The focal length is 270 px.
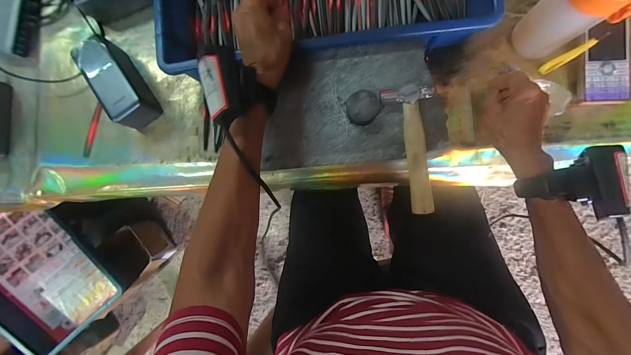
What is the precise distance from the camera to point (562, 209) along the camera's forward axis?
0.28 metres

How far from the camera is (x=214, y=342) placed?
0.619 ft

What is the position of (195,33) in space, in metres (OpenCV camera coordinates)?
(-0.174, -0.208, 0.392)

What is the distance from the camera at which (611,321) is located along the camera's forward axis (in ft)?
0.77

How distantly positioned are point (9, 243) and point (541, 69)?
4.151ft

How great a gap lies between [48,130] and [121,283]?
521 millimetres

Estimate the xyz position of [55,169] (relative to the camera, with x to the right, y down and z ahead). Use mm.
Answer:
(-406, -13, 422)

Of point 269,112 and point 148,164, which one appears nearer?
point 269,112

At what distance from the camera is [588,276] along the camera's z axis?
25.3cm

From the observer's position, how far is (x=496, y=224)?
0.57 metres

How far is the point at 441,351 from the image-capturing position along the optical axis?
0.800 feet

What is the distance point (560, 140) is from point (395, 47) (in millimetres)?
258

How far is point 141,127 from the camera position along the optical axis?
16.05 inches

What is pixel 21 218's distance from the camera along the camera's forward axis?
76.7 centimetres

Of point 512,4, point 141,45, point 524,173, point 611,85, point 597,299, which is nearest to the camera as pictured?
point 597,299

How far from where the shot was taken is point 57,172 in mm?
425

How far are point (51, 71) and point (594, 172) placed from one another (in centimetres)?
74.1

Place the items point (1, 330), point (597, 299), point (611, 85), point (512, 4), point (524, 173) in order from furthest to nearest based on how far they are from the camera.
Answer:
point (1, 330)
point (512, 4)
point (611, 85)
point (524, 173)
point (597, 299)

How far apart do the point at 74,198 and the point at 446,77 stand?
25.28 inches

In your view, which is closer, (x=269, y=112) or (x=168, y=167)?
(x=269, y=112)

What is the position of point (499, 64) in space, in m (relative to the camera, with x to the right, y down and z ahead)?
(0.258, -0.158, 0.379)

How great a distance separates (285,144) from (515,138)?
10.56 inches
